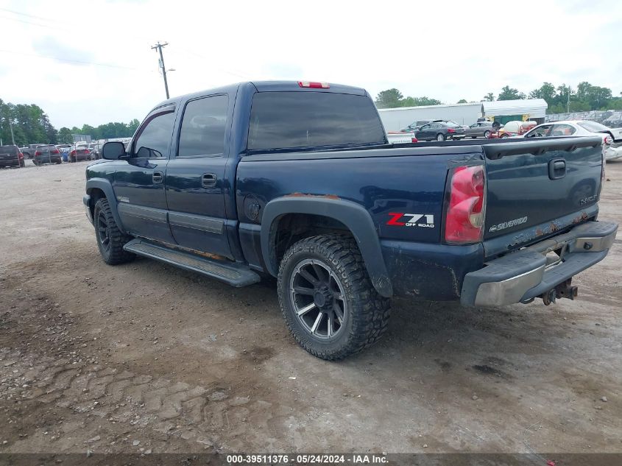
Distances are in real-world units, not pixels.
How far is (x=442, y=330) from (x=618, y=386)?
1.24 m

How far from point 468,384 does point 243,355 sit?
1.60m

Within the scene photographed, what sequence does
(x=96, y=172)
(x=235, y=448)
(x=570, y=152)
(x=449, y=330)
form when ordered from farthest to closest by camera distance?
(x=96, y=172)
(x=449, y=330)
(x=570, y=152)
(x=235, y=448)

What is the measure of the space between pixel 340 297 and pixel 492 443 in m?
1.24

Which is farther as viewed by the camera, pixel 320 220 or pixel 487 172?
pixel 320 220

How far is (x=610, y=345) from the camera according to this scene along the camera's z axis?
11.2 ft

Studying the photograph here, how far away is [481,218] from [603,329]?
6.34 feet

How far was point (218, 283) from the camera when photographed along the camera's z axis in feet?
17.1

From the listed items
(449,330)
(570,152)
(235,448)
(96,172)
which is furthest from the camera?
(96,172)

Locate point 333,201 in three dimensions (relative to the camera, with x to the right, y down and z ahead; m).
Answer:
(0.15, -0.20, 3.01)

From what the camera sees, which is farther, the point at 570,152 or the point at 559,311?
the point at 559,311

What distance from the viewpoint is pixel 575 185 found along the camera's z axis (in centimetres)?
334

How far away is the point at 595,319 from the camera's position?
12.6 ft

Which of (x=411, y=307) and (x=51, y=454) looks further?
(x=411, y=307)

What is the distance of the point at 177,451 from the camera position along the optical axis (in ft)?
8.13

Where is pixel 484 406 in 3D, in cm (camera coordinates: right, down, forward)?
(102, 101, 276)

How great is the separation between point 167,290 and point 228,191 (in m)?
1.81

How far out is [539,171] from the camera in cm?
295

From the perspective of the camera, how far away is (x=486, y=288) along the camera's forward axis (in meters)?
2.54

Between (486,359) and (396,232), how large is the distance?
1281 mm

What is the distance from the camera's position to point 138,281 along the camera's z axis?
213 inches

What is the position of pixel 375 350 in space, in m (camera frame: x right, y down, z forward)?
(0.48, 0.88, 3.52)

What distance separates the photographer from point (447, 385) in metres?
3.01
